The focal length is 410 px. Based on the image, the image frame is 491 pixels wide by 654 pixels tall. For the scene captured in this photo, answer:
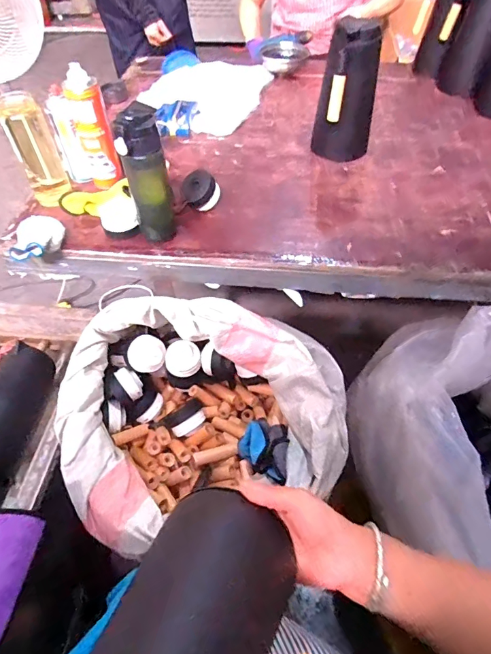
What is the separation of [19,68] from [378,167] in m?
1.039

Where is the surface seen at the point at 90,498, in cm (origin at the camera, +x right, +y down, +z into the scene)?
(-24.7, 27.3, 65.4)

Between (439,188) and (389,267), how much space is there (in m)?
0.264

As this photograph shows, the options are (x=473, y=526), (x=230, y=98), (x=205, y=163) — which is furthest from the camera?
(x=230, y=98)

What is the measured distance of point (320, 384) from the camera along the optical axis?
2.219 feet

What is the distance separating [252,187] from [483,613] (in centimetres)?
74.5

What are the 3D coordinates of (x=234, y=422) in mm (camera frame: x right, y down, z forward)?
(-22, 187, 808)

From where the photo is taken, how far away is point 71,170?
890 millimetres

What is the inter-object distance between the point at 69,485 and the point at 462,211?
2.871 feet

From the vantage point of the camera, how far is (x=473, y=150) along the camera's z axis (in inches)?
36.72

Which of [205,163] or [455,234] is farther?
[205,163]

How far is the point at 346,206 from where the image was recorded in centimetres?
83.1

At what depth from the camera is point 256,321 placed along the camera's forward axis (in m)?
0.696

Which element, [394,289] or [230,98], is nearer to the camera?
[394,289]

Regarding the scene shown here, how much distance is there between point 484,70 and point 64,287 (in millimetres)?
1508

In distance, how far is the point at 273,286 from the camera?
798 millimetres

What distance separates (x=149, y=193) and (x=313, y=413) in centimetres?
45.5

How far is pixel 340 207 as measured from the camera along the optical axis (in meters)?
0.830

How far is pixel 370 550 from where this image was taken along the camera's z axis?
37.0 centimetres

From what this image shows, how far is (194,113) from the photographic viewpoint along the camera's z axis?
41.49 inches

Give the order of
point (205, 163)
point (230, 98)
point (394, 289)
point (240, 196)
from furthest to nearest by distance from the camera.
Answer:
point (230, 98) → point (205, 163) → point (240, 196) → point (394, 289)

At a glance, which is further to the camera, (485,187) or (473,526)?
(485,187)

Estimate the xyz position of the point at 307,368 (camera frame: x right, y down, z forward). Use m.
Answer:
(0.102, 0.070, 0.686)
